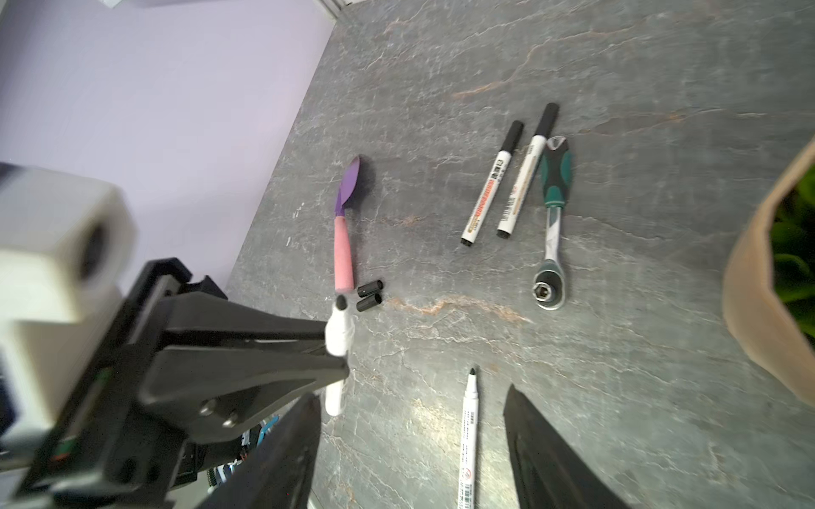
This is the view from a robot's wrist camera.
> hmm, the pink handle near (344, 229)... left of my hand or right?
left
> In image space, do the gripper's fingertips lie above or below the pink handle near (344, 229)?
below
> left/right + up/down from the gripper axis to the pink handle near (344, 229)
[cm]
left: 9.6 / down: 7.2
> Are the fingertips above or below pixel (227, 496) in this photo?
above
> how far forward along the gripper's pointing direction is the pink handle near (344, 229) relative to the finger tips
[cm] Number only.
31.4
